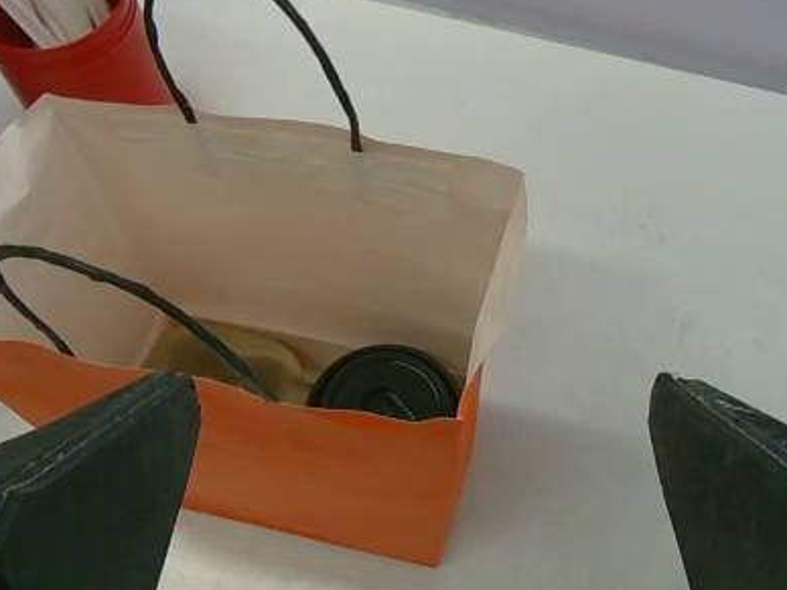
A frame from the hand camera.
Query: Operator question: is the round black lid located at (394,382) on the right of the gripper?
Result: no
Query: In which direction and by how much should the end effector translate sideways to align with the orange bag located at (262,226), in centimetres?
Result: The lateral shift required before the jaws line up with the orange bag located at (262,226) is 7.9 centimetres left.
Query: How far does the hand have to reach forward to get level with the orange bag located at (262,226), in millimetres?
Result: Looking down the gripper's axis, the fingertips are behind the orange bag located at (262,226) by 187 millimetres.
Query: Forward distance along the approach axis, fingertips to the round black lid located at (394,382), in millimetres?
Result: The along-axis distance from the fingertips to the round black lid located at (394,382) works out to 143 millimetres.
